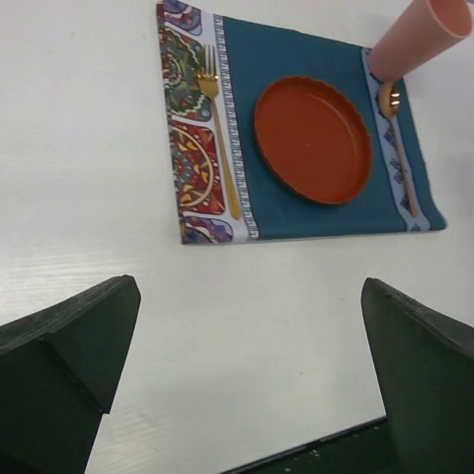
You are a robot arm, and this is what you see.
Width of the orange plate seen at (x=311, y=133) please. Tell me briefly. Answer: Maybe 175 mm.
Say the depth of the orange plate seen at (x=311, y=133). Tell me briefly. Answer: It's 506 mm away.
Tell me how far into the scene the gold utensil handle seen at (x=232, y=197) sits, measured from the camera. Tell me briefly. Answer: 430 mm from the camera.
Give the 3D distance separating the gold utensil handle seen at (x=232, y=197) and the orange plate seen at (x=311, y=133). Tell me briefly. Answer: Approximately 154 mm.
